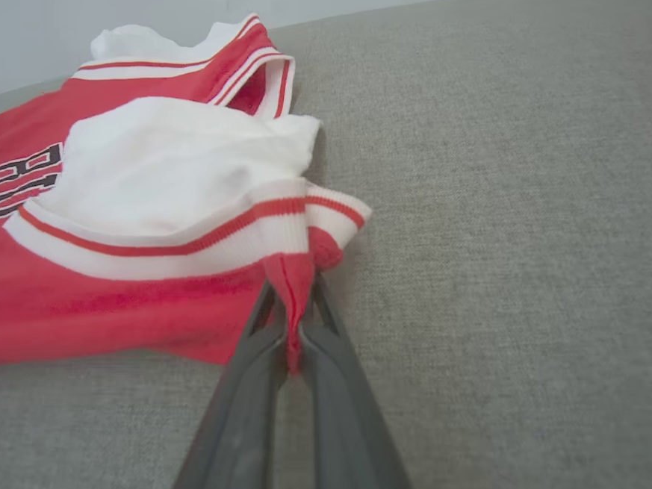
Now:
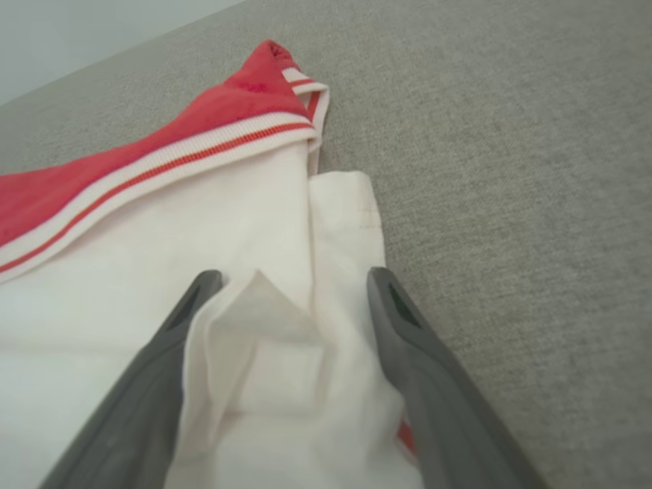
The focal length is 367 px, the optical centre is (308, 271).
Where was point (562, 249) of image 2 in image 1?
[465, 222]
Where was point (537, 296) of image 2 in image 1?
[441, 246]
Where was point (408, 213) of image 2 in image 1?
[371, 190]
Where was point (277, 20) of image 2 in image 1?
[305, 47]
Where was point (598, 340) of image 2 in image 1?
[473, 275]
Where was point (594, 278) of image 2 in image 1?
[481, 240]
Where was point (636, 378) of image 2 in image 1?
[491, 298]
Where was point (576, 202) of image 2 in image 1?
[483, 195]
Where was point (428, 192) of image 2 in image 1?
[387, 178]
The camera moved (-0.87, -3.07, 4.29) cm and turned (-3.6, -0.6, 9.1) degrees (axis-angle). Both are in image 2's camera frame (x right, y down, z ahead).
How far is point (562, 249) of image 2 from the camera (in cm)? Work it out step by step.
In image 1: (465, 222)
Lens distortion: small
With the camera's turn undone = (465, 222) rotated by (3.6, 0.6, -9.1) degrees = (460, 173)
Parallax in x = 460 - 562 = -102 px
Pixels from centre = 460 - 308 = 152 px
Depth = (focal length * move right - pixels from centre * move ahead) / parallax = (367 * (-0.87) - 152 * 4.29) / (-102) = (-319.29 - 652.08) / (-102) = -971.37 / (-102) = 9.5 cm
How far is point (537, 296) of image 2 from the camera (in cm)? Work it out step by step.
In image 1: (441, 246)
Lens distortion: small
With the camera's turn undone = (441, 246) rotated by (3.6, 0.6, -9.1) degrees = (439, 201)
Parallax in x = 439 - 537 = -98 px
Pixels from centre = 439 - 308 = 131 px
Depth = (focal length * move right - pixels from centre * move ahead) / parallax = (367 * (-0.87) - 131 * 4.29) / (-98) = (-319.29 - 561.99) / (-98) = -881.28 / (-98) = 9.0 cm
